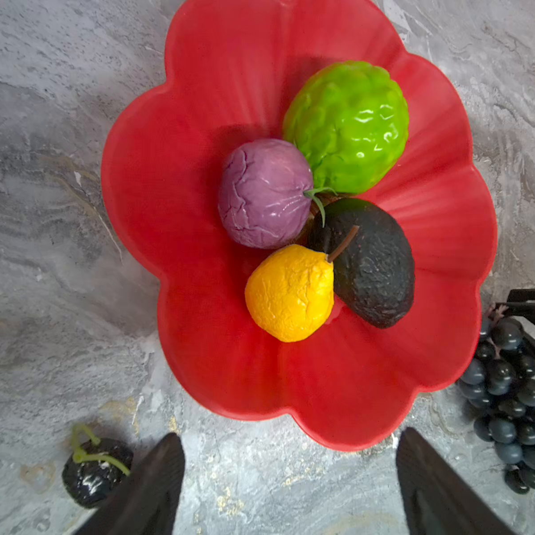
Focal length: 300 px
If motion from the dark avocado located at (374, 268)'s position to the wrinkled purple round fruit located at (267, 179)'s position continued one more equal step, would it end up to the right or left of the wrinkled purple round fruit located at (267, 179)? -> Left.
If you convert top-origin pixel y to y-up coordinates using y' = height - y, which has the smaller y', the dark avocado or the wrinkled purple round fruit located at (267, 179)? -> The dark avocado.
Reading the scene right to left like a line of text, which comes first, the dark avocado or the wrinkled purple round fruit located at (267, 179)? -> The dark avocado.
